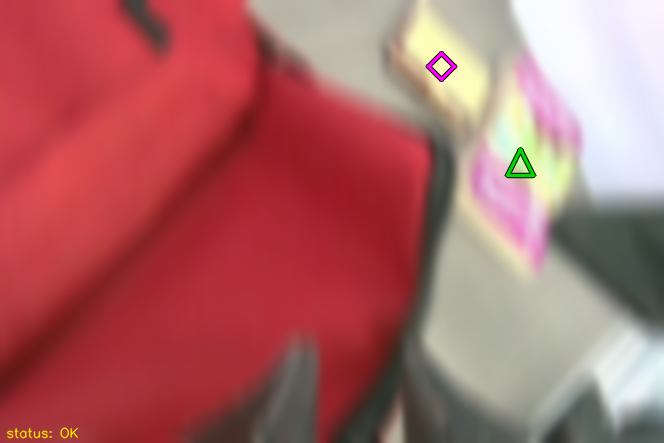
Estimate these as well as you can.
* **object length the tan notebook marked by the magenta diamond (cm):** 11
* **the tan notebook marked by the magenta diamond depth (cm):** 51
